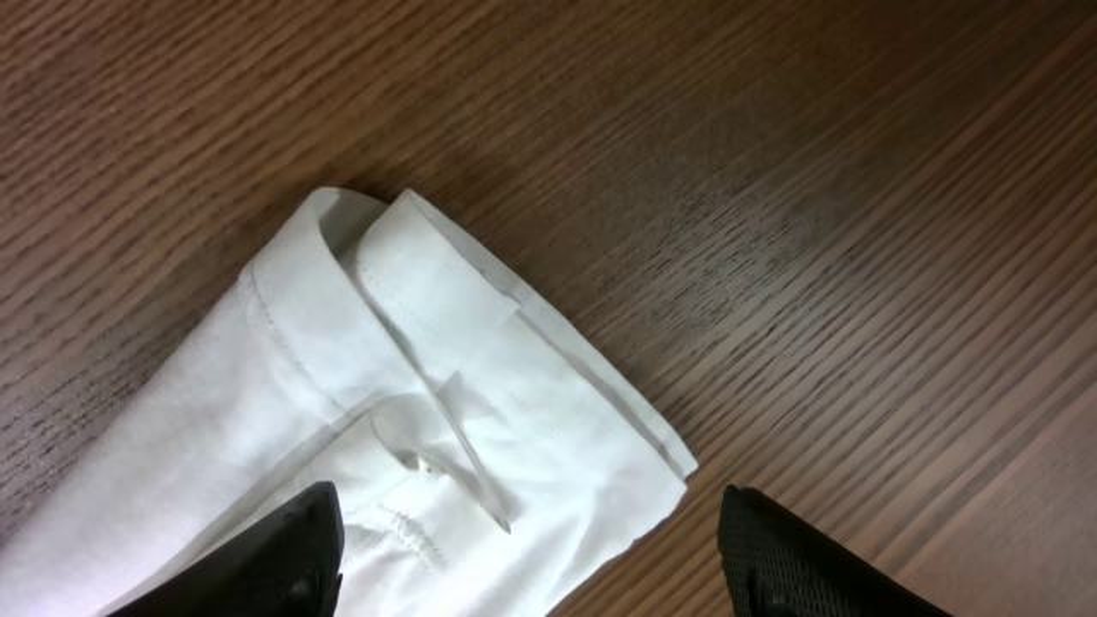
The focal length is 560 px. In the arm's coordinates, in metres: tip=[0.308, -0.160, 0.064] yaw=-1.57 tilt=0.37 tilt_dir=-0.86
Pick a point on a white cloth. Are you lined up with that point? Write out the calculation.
White cloth: at (383, 374)
Where the gripper would land: (473, 379)
Error right in the picture ≈ -0.026 m
Error up in the picture ≈ 0.004 m
Picture right, in the arm's axes = (cos(yaw), sin(yaw)) = (cos(-1.57), sin(-1.57)) = (0.001, -1.000)
Picture up, in the arm's axes = (-sin(yaw), cos(yaw)) = (1.000, 0.001)
Move = error right × picture right + error up × picture up = -0.026 × (0.001, -1.000) + 0.004 × (1.000, 0.001) = (0.004, 0.026) m
New position = tip + move = (0.308, -0.160) + (0.004, 0.026) = (0.312, -0.134) m
Length of the move = √(0.004² + 0.026²) = 0.026 m
Lined up (within 0.02 m)? 0.026 ≥ 0.02, so no
